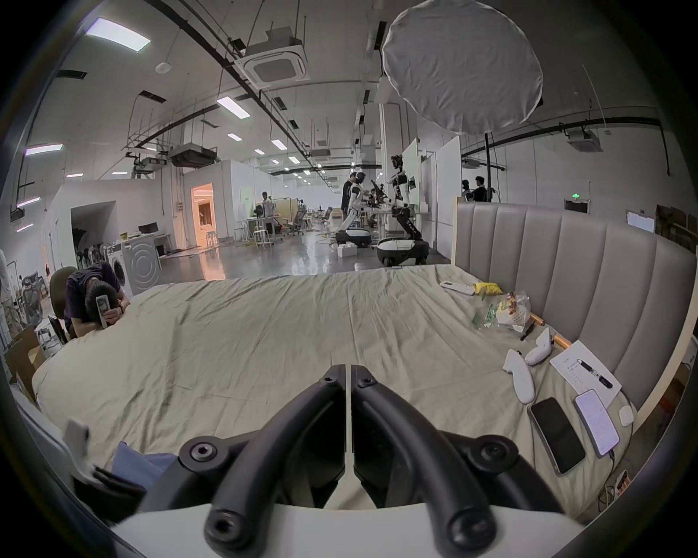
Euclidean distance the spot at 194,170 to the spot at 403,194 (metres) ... 7.564
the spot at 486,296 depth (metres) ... 0.656
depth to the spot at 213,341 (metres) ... 0.492
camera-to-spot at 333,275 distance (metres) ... 1.015
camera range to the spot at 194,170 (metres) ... 5.431
